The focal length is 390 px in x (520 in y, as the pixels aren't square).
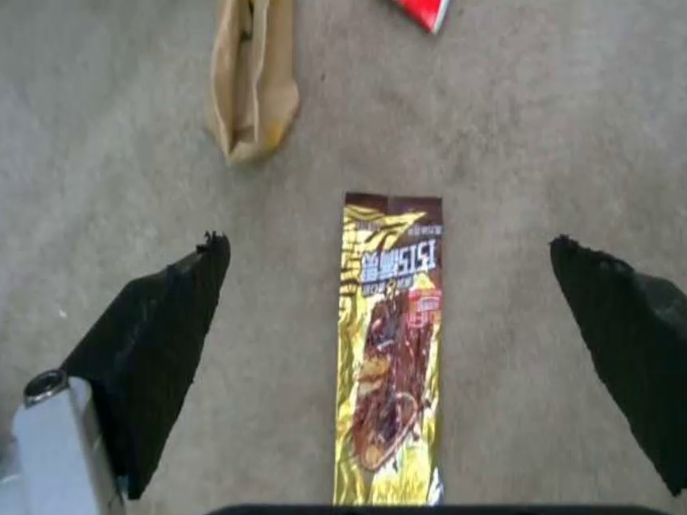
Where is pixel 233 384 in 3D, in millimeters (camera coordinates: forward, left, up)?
(295, 81, -71)

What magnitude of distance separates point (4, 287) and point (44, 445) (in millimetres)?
351

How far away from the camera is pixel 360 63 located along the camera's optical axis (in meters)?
0.33

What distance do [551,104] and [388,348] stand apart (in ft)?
0.66

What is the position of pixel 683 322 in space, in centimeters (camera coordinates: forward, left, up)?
(7.7, -7.0, -1.0)

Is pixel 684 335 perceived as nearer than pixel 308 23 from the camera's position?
Yes

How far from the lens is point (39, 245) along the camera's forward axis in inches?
13.11

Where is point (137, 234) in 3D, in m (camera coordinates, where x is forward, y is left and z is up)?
(0.325, 0.168, 0.014)

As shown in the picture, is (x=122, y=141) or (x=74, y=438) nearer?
(x=74, y=438)

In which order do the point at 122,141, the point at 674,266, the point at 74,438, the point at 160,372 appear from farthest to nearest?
1. the point at 122,141
2. the point at 674,266
3. the point at 160,372
4. the point at 74,438

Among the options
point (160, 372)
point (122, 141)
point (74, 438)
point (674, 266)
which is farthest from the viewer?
point (122, 141)

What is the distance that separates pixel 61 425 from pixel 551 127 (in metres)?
0.34

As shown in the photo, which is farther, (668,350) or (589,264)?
(589,264)

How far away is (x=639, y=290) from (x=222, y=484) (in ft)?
0.91

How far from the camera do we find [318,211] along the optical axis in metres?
0.31

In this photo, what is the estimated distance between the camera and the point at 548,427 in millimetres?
267

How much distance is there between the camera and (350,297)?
289 millimetres

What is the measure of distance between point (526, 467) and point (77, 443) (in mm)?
276

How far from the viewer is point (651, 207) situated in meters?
0.29

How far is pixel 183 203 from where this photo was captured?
0.33 meters

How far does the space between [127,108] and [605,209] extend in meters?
0.40

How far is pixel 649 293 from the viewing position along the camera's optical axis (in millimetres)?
85

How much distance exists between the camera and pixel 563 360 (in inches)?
10.81
